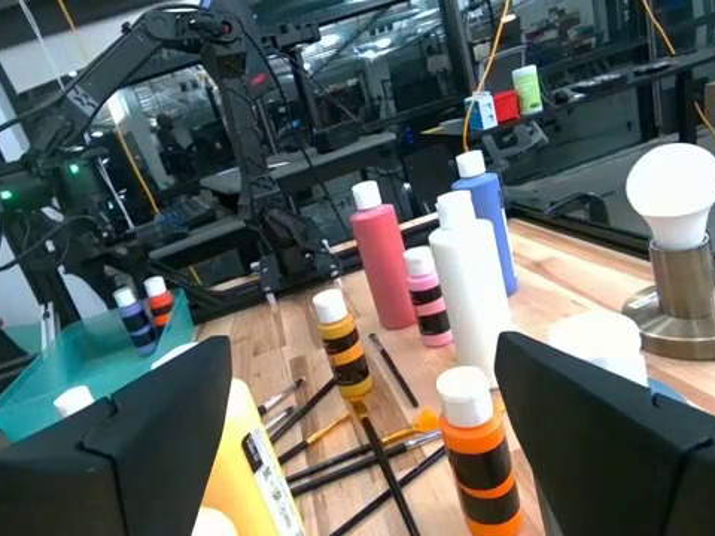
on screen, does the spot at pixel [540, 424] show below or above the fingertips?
Below.
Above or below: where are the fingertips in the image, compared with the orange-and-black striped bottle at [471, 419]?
Above.
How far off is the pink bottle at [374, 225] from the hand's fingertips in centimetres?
~41.0 cm.
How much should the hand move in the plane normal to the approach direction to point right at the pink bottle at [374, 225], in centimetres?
3.7 cm to the right, 8.1 cm down.
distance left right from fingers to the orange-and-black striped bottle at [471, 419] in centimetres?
6.3 cm to the right.
